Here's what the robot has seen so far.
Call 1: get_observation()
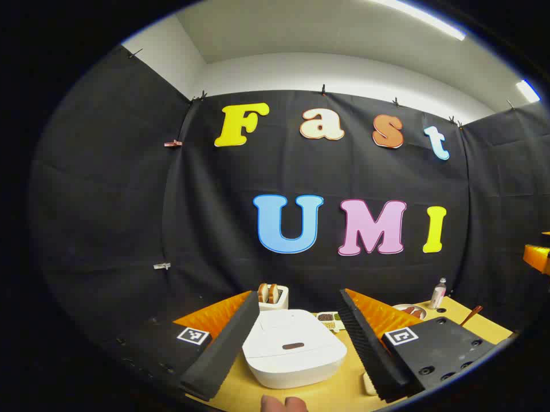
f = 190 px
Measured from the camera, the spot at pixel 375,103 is 81 cm away.
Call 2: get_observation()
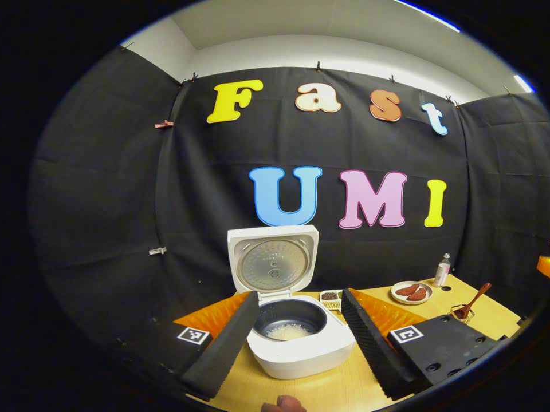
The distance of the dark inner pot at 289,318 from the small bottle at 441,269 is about 76 cm.
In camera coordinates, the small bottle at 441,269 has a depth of 55 cm.
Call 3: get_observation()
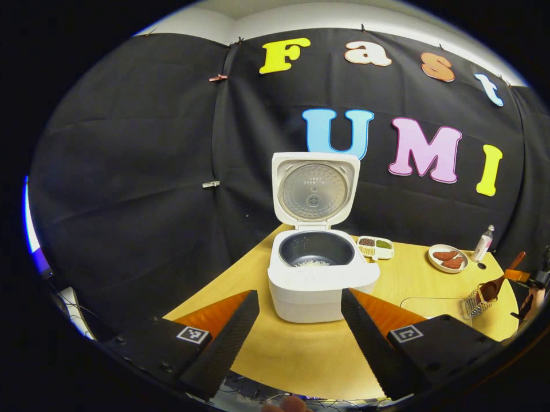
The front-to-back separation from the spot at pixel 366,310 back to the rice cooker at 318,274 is 23 cm.
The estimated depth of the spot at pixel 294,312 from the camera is 33 cm.
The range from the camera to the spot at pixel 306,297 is 30 cm.
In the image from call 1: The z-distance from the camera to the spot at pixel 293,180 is 85 cm.
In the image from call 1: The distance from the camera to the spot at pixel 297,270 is 82 cm.
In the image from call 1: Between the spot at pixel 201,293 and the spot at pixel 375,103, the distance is 162 cm.
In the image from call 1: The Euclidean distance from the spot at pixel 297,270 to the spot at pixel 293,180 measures 49 cm.
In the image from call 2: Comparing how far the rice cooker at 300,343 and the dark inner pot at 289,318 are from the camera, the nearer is the rice cooker.
